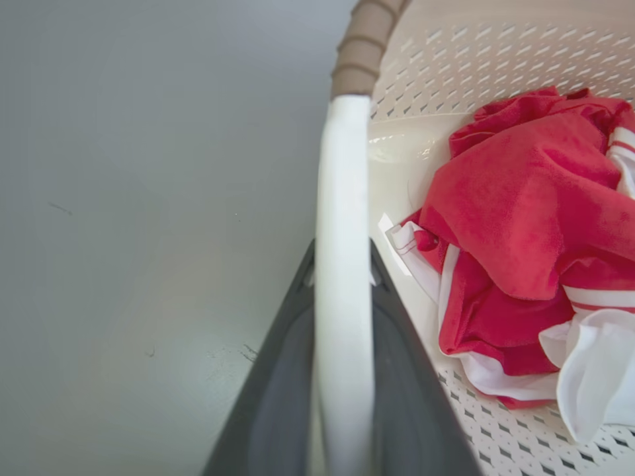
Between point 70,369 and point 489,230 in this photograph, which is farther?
point 70,369

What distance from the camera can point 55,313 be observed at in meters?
0.214

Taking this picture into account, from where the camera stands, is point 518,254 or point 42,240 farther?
point 42,240

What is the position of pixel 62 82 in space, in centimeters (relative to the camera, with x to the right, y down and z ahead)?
(-16.0, -9.7, 19.8)

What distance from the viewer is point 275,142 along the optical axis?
0.739 feet

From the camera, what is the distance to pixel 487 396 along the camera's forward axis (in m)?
0.187

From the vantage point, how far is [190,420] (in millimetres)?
239

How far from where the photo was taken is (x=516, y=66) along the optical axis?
17.4 centimetres

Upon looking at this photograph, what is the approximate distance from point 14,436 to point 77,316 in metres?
0.096

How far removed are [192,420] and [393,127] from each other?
25.0 centimetres

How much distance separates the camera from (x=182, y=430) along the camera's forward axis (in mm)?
239

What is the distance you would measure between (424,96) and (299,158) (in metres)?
0.092

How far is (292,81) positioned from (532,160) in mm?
160

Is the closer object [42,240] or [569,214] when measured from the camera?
[569,214]

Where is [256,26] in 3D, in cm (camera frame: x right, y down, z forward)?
(-4.2, -14.5, 21.5)

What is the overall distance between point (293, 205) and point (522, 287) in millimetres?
151

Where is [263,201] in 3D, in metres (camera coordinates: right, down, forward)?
(-0.038, -0.026, 0.229)

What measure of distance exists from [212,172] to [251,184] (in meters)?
0.027

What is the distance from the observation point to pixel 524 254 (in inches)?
6.50

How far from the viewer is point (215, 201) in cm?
22.4

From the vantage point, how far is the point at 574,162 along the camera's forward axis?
0.540 ft
